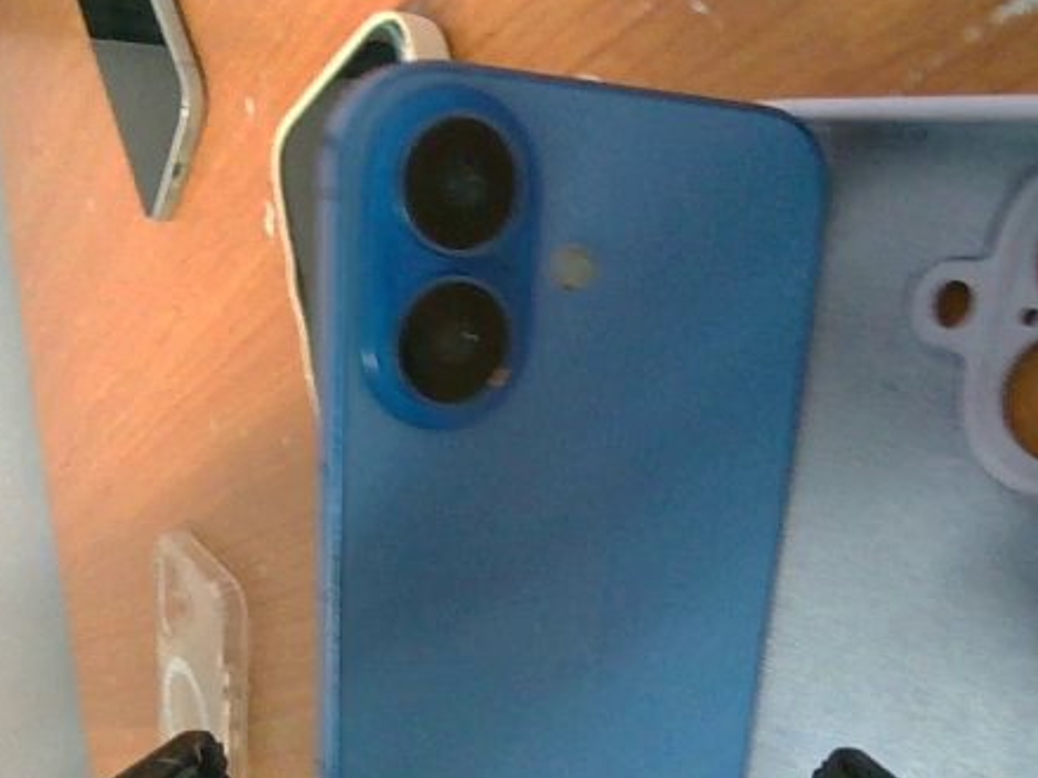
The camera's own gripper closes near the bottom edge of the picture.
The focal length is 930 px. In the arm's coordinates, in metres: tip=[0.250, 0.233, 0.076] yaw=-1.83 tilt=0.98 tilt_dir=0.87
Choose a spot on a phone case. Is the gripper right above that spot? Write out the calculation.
Phone case: pixel (970, 585)
Going straight down, the gripper lands at: (889, 649)
Gap right in the picture ~ 0.011 m
Gap up in the picture ~ 0.012 m
Picture right, in the arm's axes = (cos(yaw), sin(yaw)) = (cos(-1.83), sin(-1.83)) = (-0.256, -0.967)
Picture up, in the arm's axes = (-sin(yaw), cos(yaw)) = (0.967, -0.256)
Move = gap right * picture right + gap up * picture up = 0.011 * (-0.256, -0.967) + 0.012 * (0.967, -0.256) = (0.009, -0.014) m
Goal = tip + move = (0.250, 0.233) + (0.009, -0.014) = (0.259, 0.219) m
Length of the move = sqrt(0.009**2 + (-0.014)**2) = 0.017 m
Lined up (within 0.02 m)? 0.017 < 0.02, so yes
